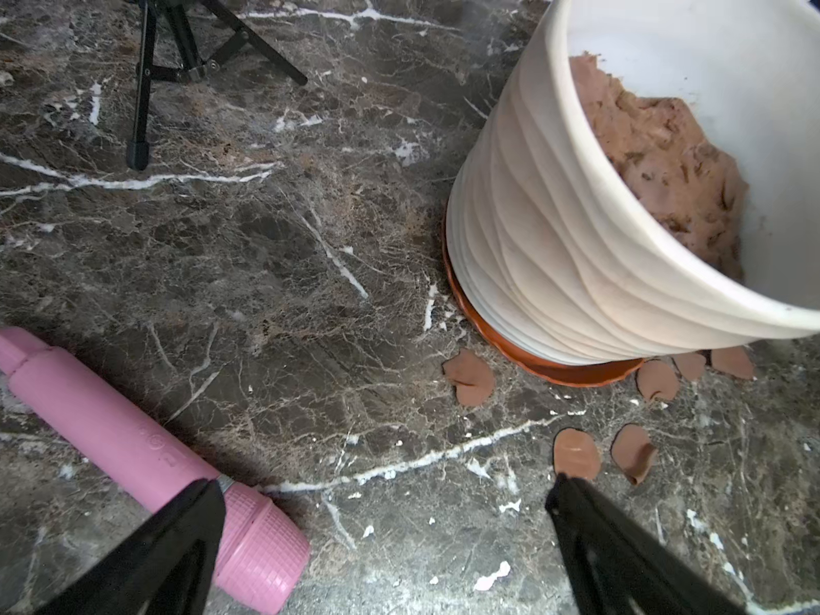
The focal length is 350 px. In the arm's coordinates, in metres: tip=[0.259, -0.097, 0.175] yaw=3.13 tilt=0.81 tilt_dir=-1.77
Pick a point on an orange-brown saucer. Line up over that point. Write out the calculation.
Orange-brown saucer: pixel (581, 376)
Where the gripper would land: (344, 449)
Gap right in the image ≈ 0.186 m
Gap up in the image ≈ 0.048 m
Image right, in the arm's axes = (cos(yaw), sin(yaw)) = (cos(3.13), sin(3.13)) = (-1.000, 0.012)
Image up, in the arm's axes = (-sin(yaw), cos(yaw)) = (-0.012, -1.000)
Move = gap right × image right + gap up × image up = 0.186 × (-1.000, 0.012) + 0.048 × (-0.012, -1.000) = (-0.187, -0.046) m
Goal = tip + move = (0.259, -0.097) + (-0.187, -0.046) = (0.072, -0.143) m
Length of the move = √((-0.187)² + (-0.046)²) = 0.193 m
Lined up before moving (within 0.02 m)? 0.193 ≥ 0.02, so no
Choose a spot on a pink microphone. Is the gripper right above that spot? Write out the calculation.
Pink microphone: pixel (264, 552)
Where the gripper would land: (344, 449)
Gap right in the image ≈ -0.045 m
Gap up in the image ≈ -0.046 m
Image right, in the arm's axes = (cos(yaw), sin(yaw)) = (cos(3.13), sin(3.13)) = (-1.000, 0.012)
Image up, in the arm's axes = (-sin(yaw), cos(yaw)) = (-0.012, -1.000)
Move = gap right × image right + gap up × image up = -0.045 × (-1.000, 0.012) + (-0.046) × (-0.012, -1.000) = (0.046, 0.045) m
Goal = tip + move = (0.259, -0.097) + (0.046, 0.045) = (0.305, -0.052) m
Length of the move = √(0.046² + 0.045²) = 0.064 m
Lined up (within 0.02 m)? 0.064 ≥ 0.02, so no
